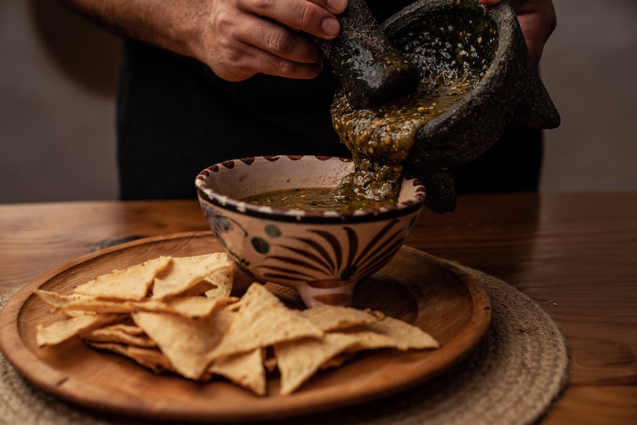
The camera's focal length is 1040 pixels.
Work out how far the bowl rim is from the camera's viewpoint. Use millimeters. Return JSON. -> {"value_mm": 696}
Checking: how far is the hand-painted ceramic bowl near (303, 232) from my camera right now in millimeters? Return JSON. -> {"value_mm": 702}
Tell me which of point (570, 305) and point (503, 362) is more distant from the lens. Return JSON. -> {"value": "point (570, 305)"}
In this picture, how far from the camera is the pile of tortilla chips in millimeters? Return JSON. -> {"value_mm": 699}
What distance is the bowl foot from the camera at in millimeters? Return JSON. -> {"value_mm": 745}
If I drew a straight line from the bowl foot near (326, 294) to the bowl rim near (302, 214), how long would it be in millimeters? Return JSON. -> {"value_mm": 77}
